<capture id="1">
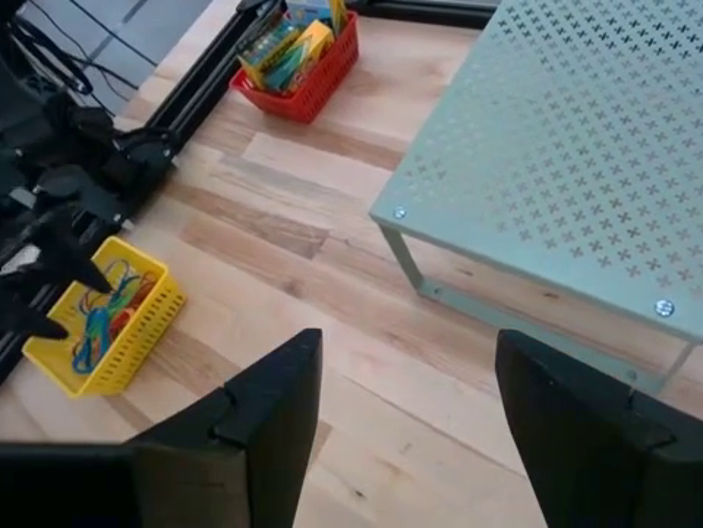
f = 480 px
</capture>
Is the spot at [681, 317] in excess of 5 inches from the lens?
yes
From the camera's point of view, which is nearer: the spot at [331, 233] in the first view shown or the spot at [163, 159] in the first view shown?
the spot at [331, 233] in the first view shown
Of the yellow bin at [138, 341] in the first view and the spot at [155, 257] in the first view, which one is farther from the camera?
the spot at [155, 257] in the first view
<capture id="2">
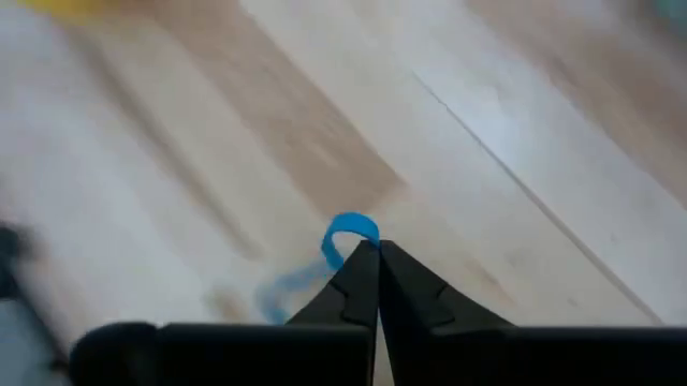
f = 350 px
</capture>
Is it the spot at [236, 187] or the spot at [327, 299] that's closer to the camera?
the spot at [327, 299]
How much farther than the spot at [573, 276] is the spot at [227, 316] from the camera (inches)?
1.3 inches
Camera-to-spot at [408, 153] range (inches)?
7.2 inches
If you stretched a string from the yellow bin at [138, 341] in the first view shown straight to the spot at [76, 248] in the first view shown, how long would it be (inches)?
5.0 inches
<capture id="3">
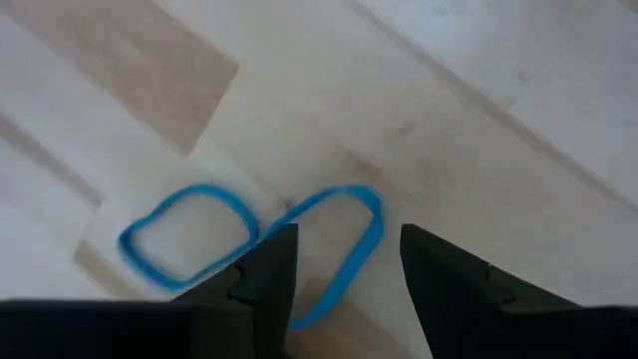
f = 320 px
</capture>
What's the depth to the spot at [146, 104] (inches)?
5.5 inches
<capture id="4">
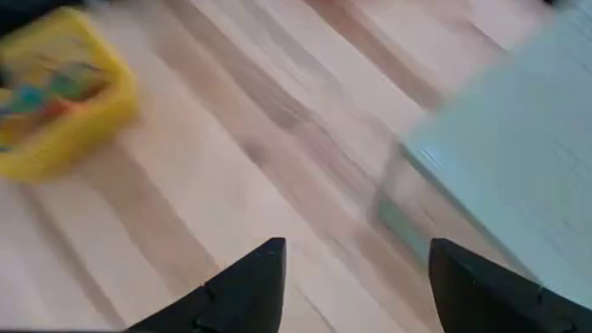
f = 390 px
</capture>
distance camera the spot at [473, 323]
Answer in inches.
3.0 inches
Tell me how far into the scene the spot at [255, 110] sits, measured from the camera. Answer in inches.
16.7 inches
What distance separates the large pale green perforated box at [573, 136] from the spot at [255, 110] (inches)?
11.4 inches
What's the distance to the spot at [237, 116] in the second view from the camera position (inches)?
8.0 inches
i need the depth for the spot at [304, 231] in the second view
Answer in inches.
7.6 inches
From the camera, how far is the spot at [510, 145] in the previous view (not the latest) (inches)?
4.4 inches
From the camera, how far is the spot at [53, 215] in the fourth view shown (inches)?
15.1 inches
